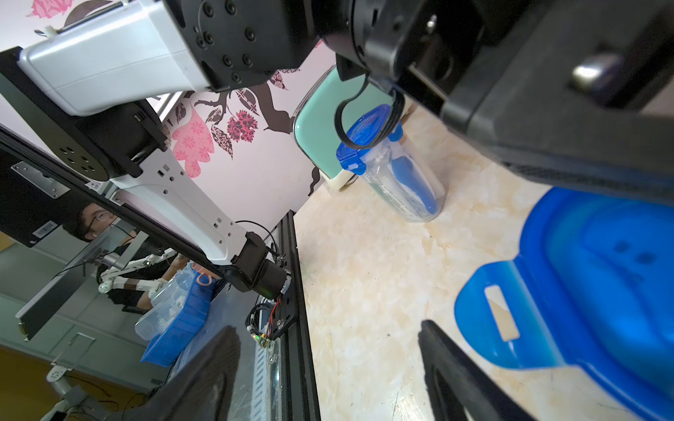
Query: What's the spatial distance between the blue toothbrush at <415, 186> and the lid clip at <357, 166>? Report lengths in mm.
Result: It's about 83 millimeters.
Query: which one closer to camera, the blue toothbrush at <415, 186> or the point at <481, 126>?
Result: The point at <481, 126>, by the look of it.
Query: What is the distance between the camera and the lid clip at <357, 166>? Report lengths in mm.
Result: Maybe 279 millimeters.
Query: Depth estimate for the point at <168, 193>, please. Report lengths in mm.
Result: About 313 millimeters from the camera.
